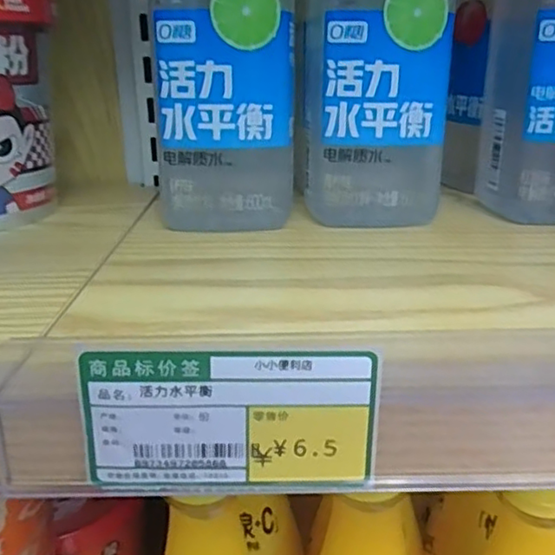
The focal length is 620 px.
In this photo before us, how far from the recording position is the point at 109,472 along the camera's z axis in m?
0.156

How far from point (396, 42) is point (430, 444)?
7.29 inches

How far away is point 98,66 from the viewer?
0.419m

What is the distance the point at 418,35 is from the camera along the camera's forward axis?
274mm

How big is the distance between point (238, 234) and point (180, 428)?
15.8 centimetres

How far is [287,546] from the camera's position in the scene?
0.321 m

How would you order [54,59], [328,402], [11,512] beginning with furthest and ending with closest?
[54,59], [11,512], [328,402]

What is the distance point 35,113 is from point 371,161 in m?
0.173

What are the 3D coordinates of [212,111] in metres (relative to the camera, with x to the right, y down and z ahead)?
(-0.029, -0.074, 0.277)

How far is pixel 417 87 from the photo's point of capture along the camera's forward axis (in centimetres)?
28.1

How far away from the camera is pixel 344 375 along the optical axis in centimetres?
14.8

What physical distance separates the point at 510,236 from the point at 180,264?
0.515 ft

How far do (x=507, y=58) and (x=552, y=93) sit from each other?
0.109ft

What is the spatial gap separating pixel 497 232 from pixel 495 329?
0.122 meters

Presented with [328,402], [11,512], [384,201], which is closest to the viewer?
[328,402]

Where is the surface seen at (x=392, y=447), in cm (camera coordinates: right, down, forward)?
(2.9, 4.3, 15.9)

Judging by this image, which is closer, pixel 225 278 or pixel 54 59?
pixel 225 278

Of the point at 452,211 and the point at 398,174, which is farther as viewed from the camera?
the point at 452,211

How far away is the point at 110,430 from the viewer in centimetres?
15.2

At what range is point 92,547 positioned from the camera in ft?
1.128

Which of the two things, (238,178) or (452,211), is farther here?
(452,211)

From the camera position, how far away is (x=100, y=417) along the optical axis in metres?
0.151

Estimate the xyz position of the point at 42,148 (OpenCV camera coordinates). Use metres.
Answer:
(-0.124, -0.068, 0.329)
